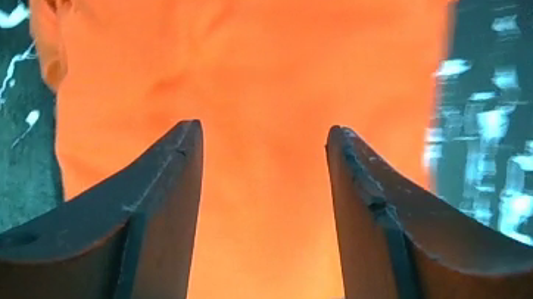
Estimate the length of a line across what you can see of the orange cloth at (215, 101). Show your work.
Physical size ~ 19.7 cm
Edges: (41, 69), (423, 141)
Apparent size = sqrt((423 - 41)**2 + (141 - 69)**2) = 389 px
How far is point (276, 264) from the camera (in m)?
0.29
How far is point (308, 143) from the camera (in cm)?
28.3
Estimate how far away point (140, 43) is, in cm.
24.7
